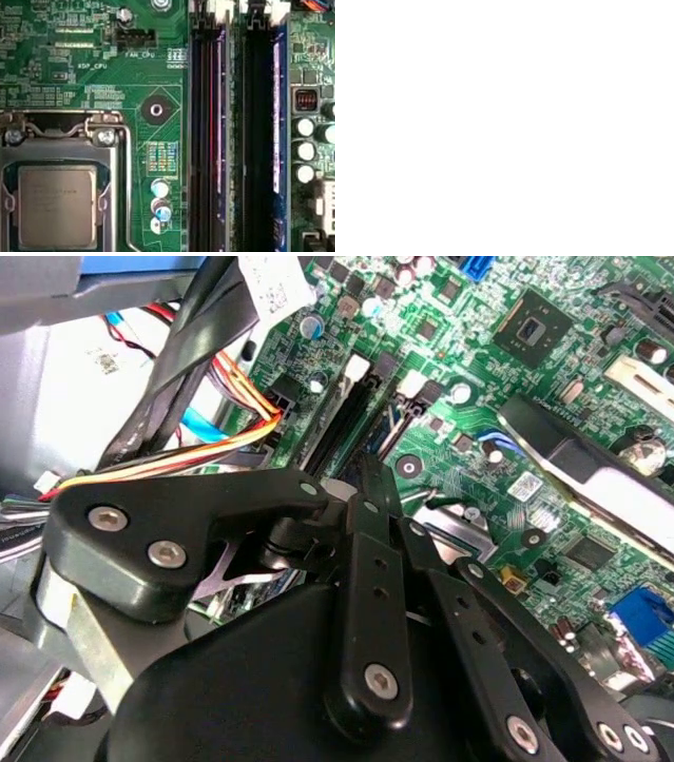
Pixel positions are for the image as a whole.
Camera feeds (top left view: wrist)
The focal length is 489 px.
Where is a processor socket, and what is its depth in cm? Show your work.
Position in the image: (59, 209)
Edge pixels: (57, 165), (57, 249)
Apparent size = 249 - 165 = 84 px
True size ≈ 3.2 cm
Distance = focal length × true size / apparent size = 489 × 3.2 / 84 = 18.6 cm
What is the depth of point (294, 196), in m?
0.191
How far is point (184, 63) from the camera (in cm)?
19.5
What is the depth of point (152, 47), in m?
0.194
